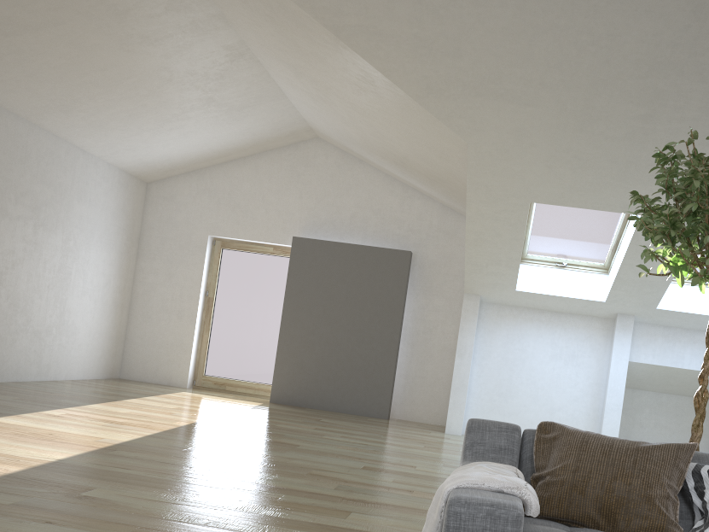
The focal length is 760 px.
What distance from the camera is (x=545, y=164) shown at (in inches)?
262

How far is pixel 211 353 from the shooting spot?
10.9 m

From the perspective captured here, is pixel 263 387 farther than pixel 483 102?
Yes

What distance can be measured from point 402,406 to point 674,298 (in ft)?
12.5

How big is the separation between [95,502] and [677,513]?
262 cm

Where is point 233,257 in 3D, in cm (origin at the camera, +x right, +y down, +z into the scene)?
(-170, -11, 1103)

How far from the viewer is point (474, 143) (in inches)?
261

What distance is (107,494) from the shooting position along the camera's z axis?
380 centimetres

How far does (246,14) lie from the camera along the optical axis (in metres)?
6.78

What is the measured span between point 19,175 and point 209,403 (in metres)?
3.14

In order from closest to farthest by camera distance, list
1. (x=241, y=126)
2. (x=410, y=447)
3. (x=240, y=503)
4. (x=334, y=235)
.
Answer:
(x=240, y=503)
(x=410, y=447)
(x=241, y=126)
(x=334, y=235)

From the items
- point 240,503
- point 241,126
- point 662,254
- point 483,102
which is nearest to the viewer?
point 662,254

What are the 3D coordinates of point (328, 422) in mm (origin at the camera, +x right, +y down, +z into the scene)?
(-295, 1773, 8547)

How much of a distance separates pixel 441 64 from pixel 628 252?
3.04 meters

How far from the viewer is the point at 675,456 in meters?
2.42

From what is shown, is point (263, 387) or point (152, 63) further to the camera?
point (263, 387)

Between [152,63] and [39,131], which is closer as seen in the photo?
[152,63]

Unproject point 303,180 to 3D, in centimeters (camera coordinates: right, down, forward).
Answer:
(-69, -116, 1077)

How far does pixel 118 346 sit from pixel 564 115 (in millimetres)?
7190

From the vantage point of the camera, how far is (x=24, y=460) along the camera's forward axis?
439 cm

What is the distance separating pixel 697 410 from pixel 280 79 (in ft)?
21.5

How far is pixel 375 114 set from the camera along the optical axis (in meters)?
7.55

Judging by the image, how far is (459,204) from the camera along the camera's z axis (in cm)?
967
